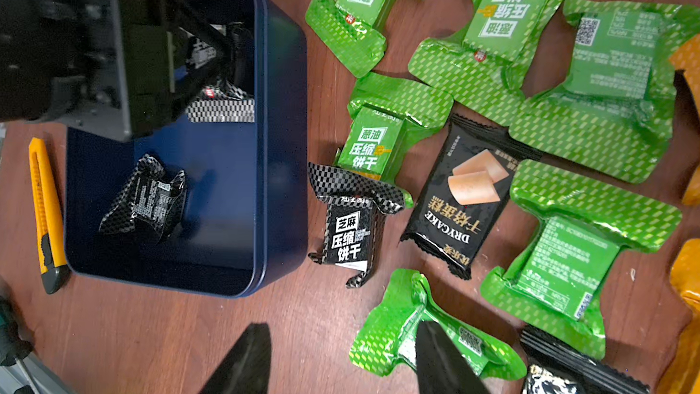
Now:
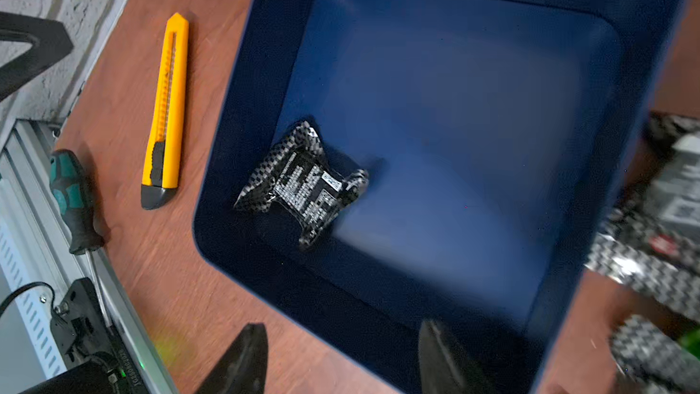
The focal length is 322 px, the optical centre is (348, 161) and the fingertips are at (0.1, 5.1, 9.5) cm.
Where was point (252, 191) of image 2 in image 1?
[112, 215]
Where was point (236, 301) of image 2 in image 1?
[133, 322]
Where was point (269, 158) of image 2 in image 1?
[122, 188]
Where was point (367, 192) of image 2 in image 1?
[204, 187]
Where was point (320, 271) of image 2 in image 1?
[168, 255]
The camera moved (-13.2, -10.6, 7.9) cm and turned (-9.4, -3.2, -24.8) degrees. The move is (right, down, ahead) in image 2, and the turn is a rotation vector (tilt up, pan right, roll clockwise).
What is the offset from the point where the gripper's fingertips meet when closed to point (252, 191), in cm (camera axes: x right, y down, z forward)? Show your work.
In image 1: (112, 215)
Lens distortion: small
With the camera's turn undone = (112, 215) rotated by (9.4, 3.2, 24.8) degrees = (146, 65)
Shift in y = 65 − 191 = -126 px
Pixels from centre = 65 − 161 = -96 px
Depth = (focal length × move down − pixels from centre × move ahead) / shift = (322 × (-10.6) − (-96) × 7.9) / (-126) = (-3413.2 − (-758.4)) / (-126) = -2654.8 / (-126) = 21.1 cm
Right of the camera ≈ -6.3 cm
Down from the camera ≈ 1.8 cm
Offset = (right, down, depth) − fingertips = (-6.3, 1.8, 21.1) − (0.1, 5.1, 9.5) = (-6.4, -3.3, 11.6) cm
Is that point where the fingertips would close? no
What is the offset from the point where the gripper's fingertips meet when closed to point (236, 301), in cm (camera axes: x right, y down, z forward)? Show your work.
In image 1: (133, 322)
Lens distortion: small
With the camera's turn undone = (133, 322) rotated by (9.4, 3.2, 24.8) degrees = (133, 167)
Shift in y = 167 − 301 = -134 px
Pixels from centre = 167 − 161 = 6 px
Depth = (focal length × move down − pixels from centre × move ahead) / shift = (322 × (-10.6) − 6 × 7.9) / (-134) = (-3413.2 − 47.4) / (-134) = -3460.6 / (-134) = 25.8 cm
Right of the camera ≈ -9.0 cm
Down from the camera ≈ 10.5 cm
Offset = (right, down, depth) − fingertips = (-9.0, 10.5, 25.8) − (0.1, 5.1, 9.5) = (-9.1, 5.4, 16.3) cm
Is that point where the fingertips would close? no
